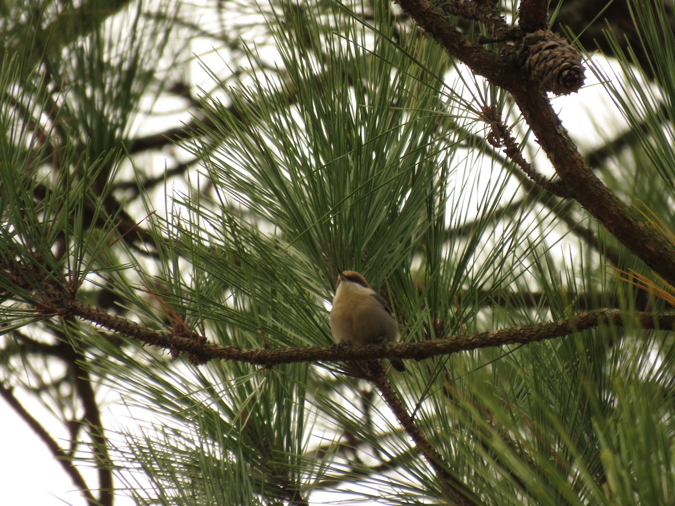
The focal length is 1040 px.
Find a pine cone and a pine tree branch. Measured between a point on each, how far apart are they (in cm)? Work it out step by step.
Pine cone: at (553, 62), depth: about 80.2 cm
Pine tree branch: at (288, 355), depth: about 96.8 cm
Difference across the image: about 32.1 cm
Depth difference = 96.8 - 80.2 = 16.6 cm
Total distance = sqrt(difference across the image^2 + depth difference^2) = sqrt(32.1^2 + 16.6^2) = 36.1 cm
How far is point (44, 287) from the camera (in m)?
0.964
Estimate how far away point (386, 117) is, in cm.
107.8
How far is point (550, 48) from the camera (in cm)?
81.3
